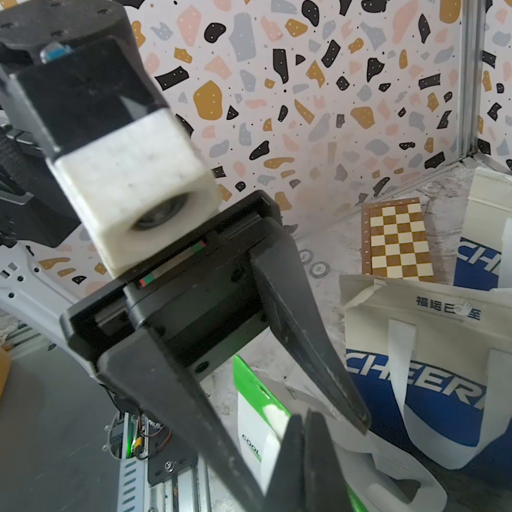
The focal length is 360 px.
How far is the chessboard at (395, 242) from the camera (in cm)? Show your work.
Physical size ~ 11.9 cm
Edges: (361, 247), (426, 239)
Size in the image = sqrt((426 - 361)**2 + (247 - 239)**2) = 65 px
Distance from the camera = focal length * physical size / size in the image = 360 * 11.9 / 65 = 65.9 cm
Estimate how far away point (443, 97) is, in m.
0.801
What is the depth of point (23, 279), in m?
0.402
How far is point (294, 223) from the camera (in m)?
0.864
